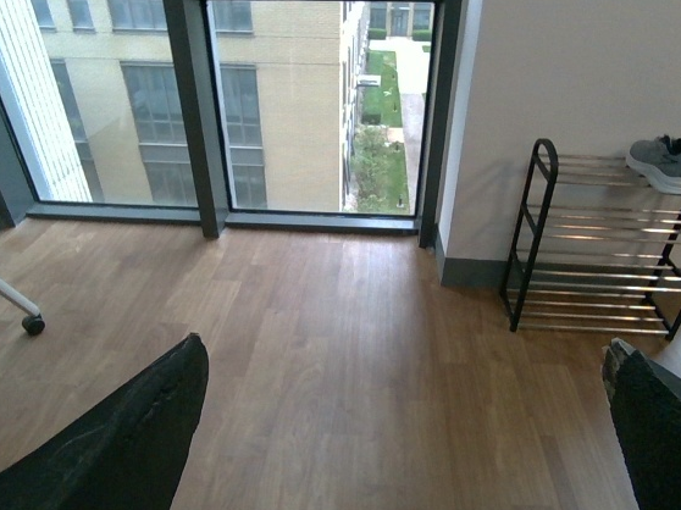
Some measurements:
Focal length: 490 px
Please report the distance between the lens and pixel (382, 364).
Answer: 120 centimeters
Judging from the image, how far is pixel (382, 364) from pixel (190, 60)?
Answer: 100 centimeters
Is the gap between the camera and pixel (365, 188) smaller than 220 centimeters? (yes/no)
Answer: yes
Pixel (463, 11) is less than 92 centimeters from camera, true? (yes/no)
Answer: no
